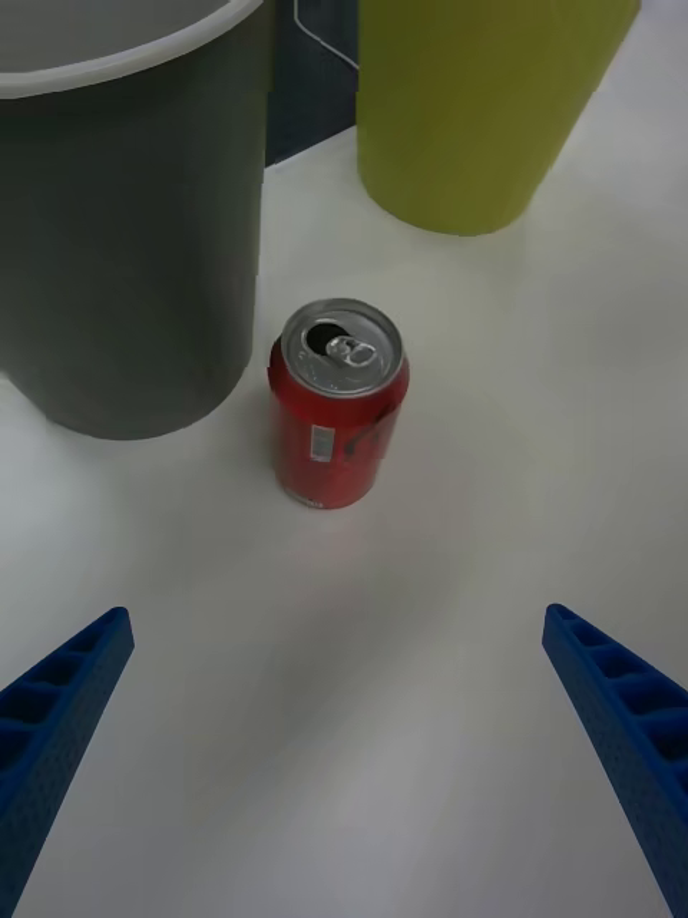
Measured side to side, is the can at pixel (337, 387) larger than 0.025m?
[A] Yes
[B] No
A
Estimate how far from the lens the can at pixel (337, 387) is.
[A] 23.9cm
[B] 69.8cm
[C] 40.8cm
A
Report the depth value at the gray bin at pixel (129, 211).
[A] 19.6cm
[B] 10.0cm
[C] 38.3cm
A
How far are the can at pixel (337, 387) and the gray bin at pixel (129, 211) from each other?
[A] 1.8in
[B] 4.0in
B
